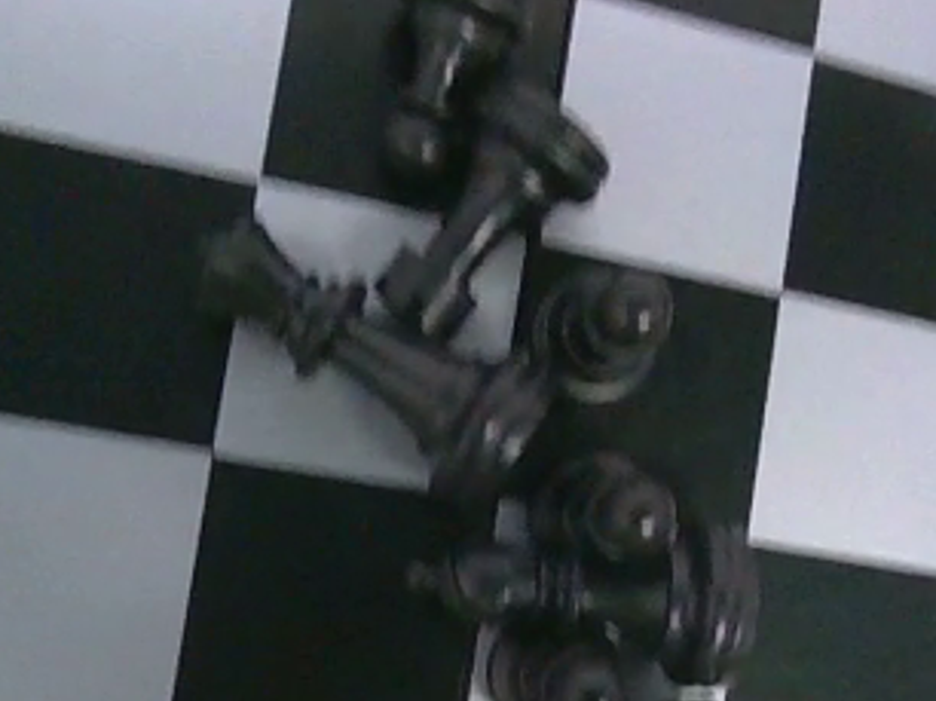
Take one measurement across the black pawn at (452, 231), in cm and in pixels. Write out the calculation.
Actual span ≈ 2.8 cm
Edges: (384, 299), (570, 117)
Span in the image = √((570 − 384)² + (299 − 117)²) = 260 px
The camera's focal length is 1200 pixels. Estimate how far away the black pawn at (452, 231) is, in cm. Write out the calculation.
Distance = focal length × actual span / span in the image = 1200 × 2.8 / 260 = 12.9 cm
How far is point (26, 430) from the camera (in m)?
0.130
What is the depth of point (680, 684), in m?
0.135
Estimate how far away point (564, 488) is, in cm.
13.8
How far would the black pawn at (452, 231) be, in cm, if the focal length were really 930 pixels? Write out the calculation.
Distance = focal length × actual span / span in the image = 930 × 2.8 / 260 = 10.0 cm
